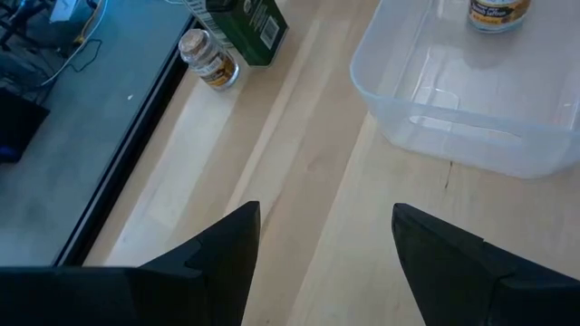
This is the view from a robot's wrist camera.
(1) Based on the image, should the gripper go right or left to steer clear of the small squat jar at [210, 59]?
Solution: Right
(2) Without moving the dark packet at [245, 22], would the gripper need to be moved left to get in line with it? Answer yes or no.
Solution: Yes
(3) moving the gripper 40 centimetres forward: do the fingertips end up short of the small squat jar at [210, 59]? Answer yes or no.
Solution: No
